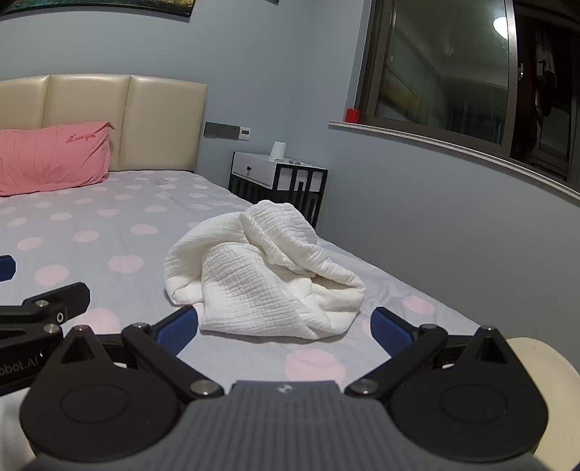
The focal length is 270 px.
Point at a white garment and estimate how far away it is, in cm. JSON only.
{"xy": [260, 274], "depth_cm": 32.8}
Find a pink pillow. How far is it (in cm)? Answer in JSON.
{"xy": [61, 156], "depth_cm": 80.8}
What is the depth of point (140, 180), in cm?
106.6
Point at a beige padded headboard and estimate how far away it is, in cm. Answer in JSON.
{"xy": [156, 115], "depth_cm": 124.9}
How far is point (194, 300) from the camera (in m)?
0.350
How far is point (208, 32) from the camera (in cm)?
127.2
